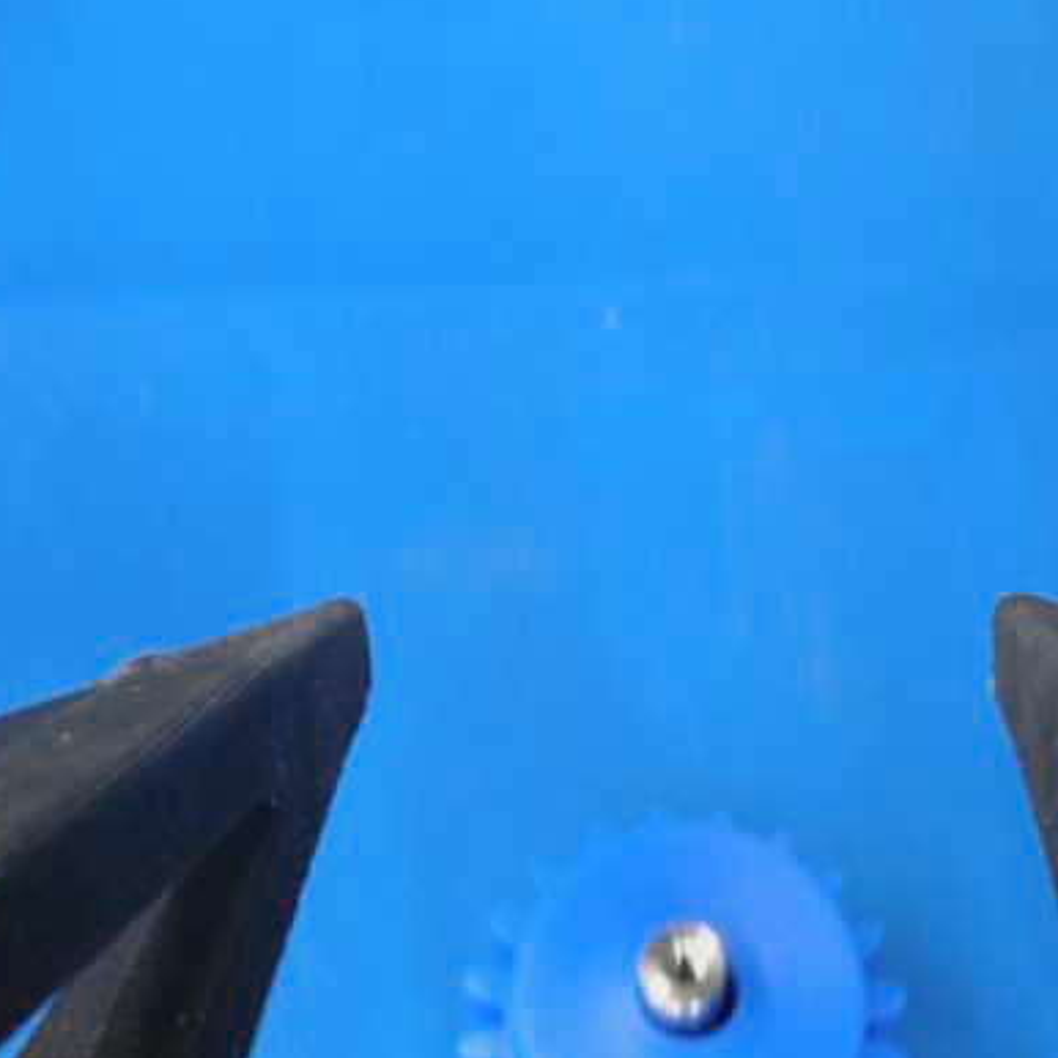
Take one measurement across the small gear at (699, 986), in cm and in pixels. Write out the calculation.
Physical size ≈ 6.2 cm
Edge pixels: (466, 990), (896, 984)
Size in the image = √((896 − 466)² + (990 − 984)²) = 430 px
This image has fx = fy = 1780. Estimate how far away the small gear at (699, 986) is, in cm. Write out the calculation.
Depth = focal length × physical size ÷ size in the image = 1780 × 6.2 ÷ 430 = 25.7 cm
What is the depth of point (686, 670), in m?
0.314
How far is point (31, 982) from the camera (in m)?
0.091
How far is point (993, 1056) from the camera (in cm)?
28.2
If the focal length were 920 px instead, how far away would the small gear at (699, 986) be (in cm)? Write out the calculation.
Depth = focal length × physical size ÷ size in the image = 920 × 6.2 ÷ 430 = 13.3 cm
